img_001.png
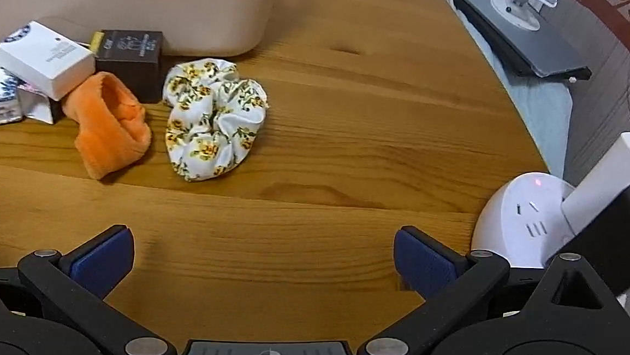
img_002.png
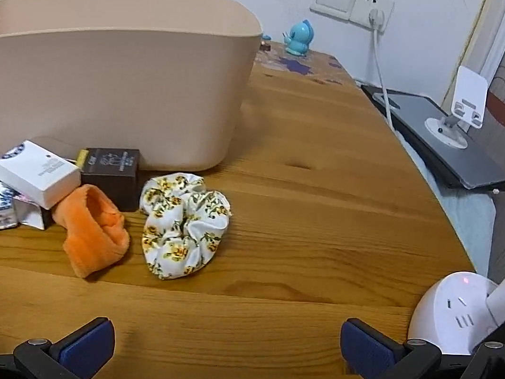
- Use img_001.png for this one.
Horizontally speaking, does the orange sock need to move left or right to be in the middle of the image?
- Right.
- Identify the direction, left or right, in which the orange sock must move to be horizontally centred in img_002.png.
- Right.
